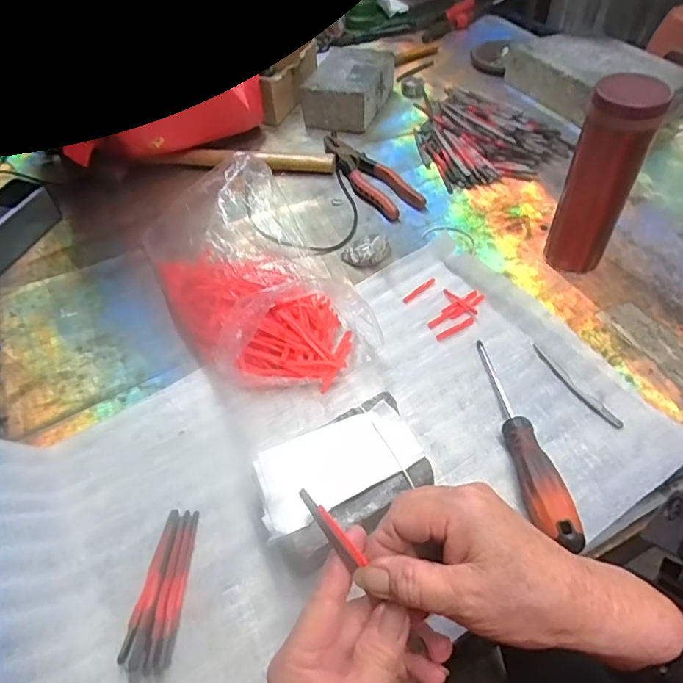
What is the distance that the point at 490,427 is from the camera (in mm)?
440

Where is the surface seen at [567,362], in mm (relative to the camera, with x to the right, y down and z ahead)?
(209, 19, 477)

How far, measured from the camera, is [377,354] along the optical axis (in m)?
0.494

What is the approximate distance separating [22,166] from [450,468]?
74.5cm

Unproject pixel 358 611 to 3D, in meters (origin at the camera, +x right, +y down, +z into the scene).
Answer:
(0.009, 0.141, 0.269)

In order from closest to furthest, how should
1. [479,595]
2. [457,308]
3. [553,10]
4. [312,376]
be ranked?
[479,595]
[312,376]
[457,308]
[553,10]

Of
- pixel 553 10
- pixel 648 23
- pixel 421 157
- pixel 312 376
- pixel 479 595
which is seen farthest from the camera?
pixel 553 10

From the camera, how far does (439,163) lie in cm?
69.7

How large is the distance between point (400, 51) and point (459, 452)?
81.8 centimetres

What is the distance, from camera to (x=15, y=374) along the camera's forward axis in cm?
50.9

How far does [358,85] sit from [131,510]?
633 millimetres

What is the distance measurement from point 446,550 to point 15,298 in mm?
547

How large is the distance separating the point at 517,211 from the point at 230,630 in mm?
540

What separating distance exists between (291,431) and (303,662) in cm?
21.9

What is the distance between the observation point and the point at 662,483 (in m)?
0.388

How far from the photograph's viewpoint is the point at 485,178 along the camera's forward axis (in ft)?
2.197

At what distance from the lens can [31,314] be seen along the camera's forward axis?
0.557 metres

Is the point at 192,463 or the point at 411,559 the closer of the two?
the point at 411,559

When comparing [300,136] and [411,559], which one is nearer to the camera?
[411,559]

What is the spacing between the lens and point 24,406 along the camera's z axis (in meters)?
0.487

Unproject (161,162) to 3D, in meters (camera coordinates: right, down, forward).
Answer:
(-0.253, -0.251, 0.722)

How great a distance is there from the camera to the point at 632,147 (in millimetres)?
450

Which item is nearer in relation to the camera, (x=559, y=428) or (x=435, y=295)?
(x=559, y=428)
